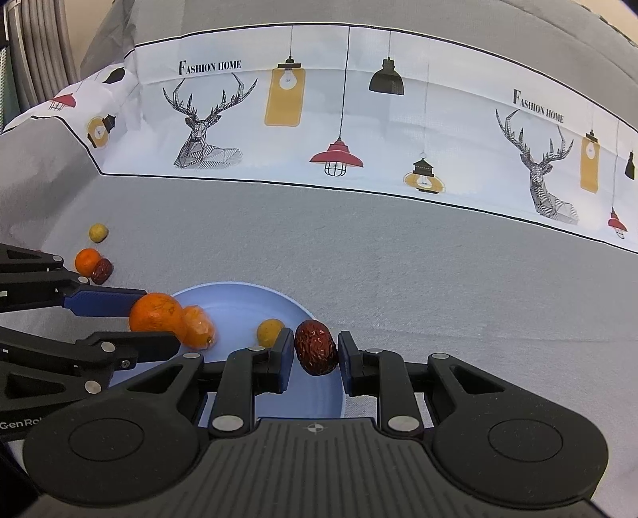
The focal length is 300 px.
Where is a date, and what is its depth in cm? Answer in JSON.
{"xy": [316, 347], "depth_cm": 13.8}
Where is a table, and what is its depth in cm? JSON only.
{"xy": [398, 259], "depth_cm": 32.5}
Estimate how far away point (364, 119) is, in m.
0.435
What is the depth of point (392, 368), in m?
0.088
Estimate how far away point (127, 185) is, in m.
0.411
